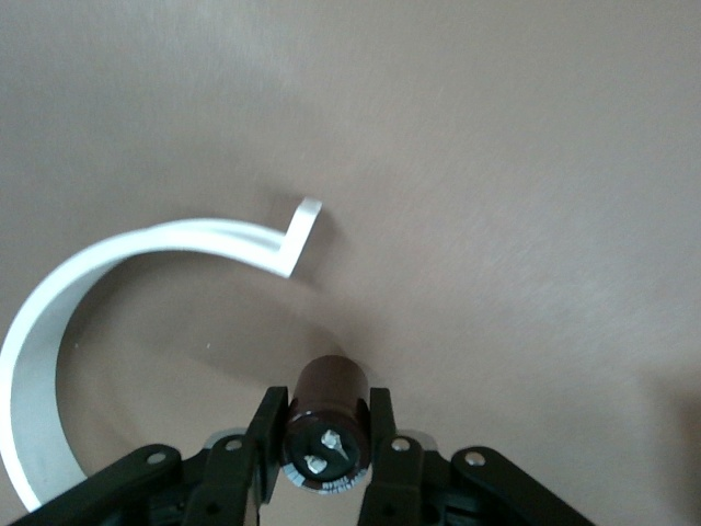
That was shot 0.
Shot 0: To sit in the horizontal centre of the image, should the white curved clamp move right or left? right
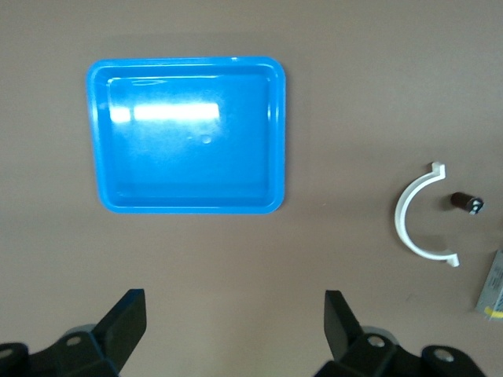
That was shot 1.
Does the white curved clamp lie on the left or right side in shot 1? right
